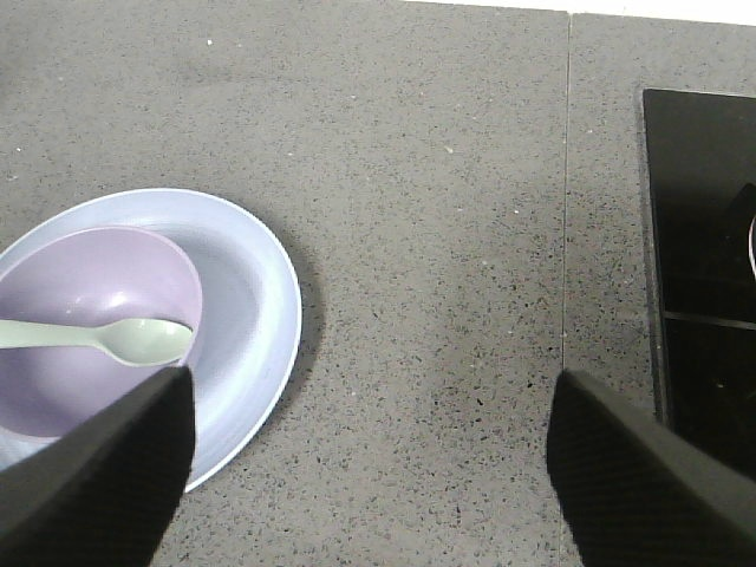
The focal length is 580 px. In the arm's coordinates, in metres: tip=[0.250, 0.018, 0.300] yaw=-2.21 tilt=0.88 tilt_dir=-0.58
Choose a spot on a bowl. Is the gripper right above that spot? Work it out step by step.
Bowl: at (96, 277)
Going straight down, the gripper lands at: (398, 526)
Error right in the picture ≈ -0.205 m
Error up in the picture ≈ 0.152 m
Picture right, in the arm's axes = (cos(yaw), sin(yaw)) = (cos(-2.21), sin(-2.21)) = (-0.597, -0.803)
Picture up, in the arm's axes = (-sin(yaw), cos(yaw)) = (0.803, -0.597)
Move = error right × picture right + error up × picture up = -0.205 × (-0.597, -0.803) + 0.152 × (0.803, -0.597) = (0.244, 0.074) m
New position = tip + move = (0.250, 0.018) + (0.244, 0.074) = (0.494, 0.092) m
Length of the move = √(0.244² + 0.074²) = 0.255 m
Lined up (within 0.02 m)? 0.255 ≥ 0.02, so no
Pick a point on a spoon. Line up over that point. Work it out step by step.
Spoon: at (135, 341)
Going straight down, the gripper lands at: (398, 526)
Error right in the picture ≈ -0.164 m
Error up in the picture ≈ 0.101 m
Picture right, in the arm's axes = (cos(yaw), sin(yaw)) = (cos(-2.21), sin(-2.21)) = (-0.597, -0.803)
Picture up, in the arm's axes = (-sin(yaw), cos(yaw)) = (0.803, -0.597)
Move = error right × picture right + error up × picture up = -0.164 × (-0.597, -0.803) + 0.101 × (0.803, -0.597) = (0.179, 0.071) m
New position = tip + move = (0.250, 0.018) + (0.179, 0.071) = (0.429, 0.089) m
Length of the move = √(0.179² + 0.071²) = 0.193 m
Lined up before moving (within 0.02 m)? 0.193 ≥ 0.02, so no
